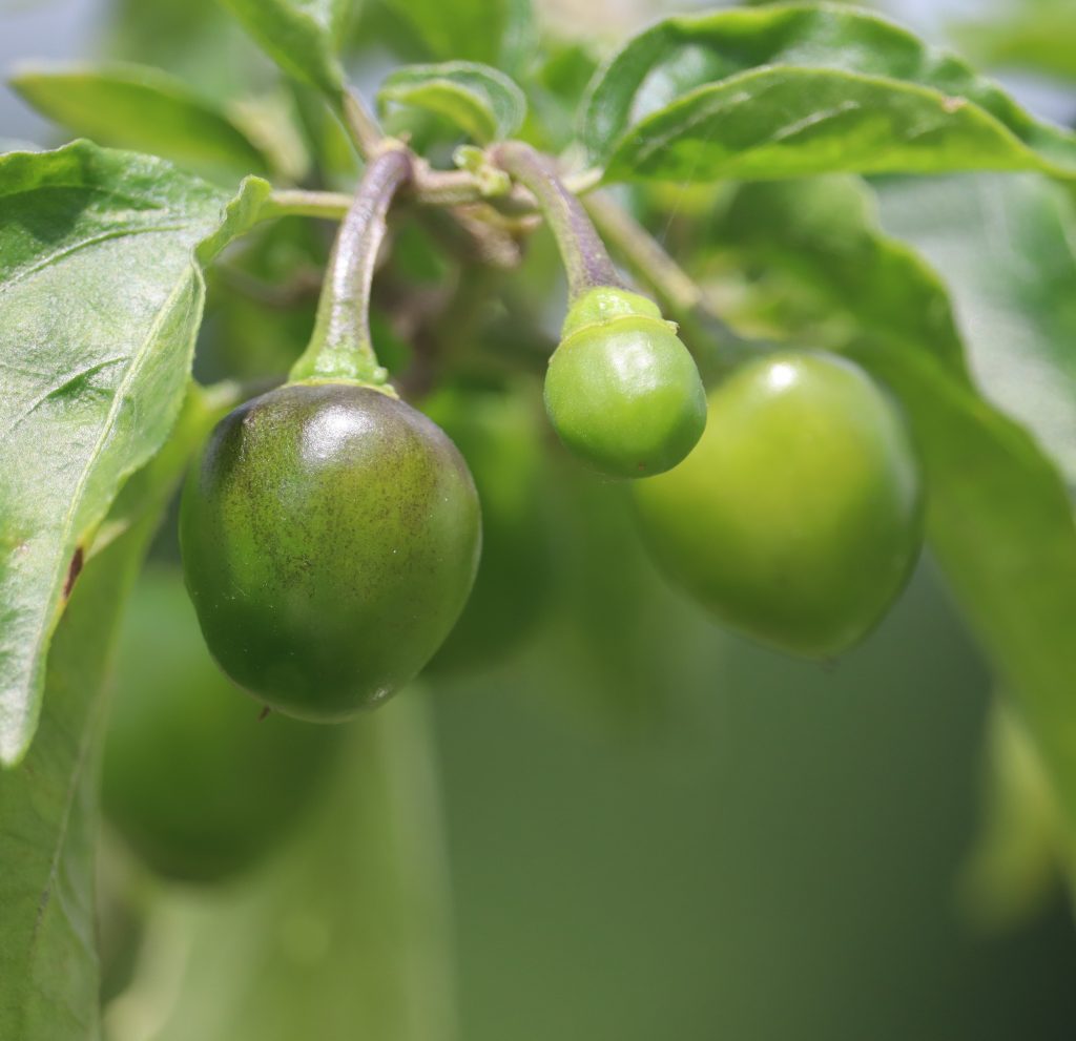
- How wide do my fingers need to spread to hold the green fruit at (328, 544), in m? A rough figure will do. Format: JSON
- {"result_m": 0.02}
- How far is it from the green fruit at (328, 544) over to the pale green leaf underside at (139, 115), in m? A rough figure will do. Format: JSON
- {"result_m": 0.07}
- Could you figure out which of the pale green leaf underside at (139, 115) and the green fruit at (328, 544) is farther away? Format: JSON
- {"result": "pale green leaf underside"}
